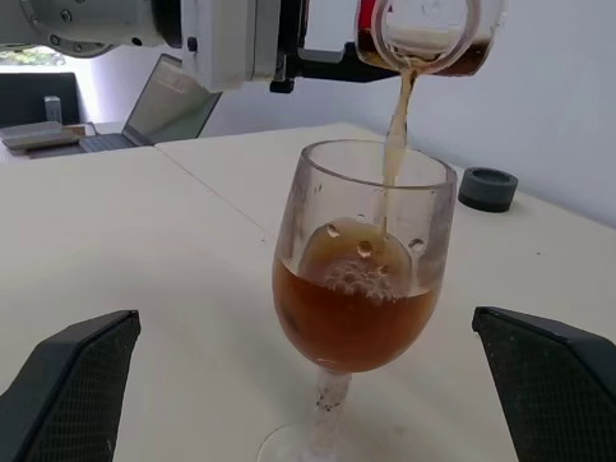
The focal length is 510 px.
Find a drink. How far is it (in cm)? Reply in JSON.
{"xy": [350, 310], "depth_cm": 18.4}
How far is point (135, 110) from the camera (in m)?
1.174
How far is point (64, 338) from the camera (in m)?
0.078
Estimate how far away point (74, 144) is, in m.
1.058
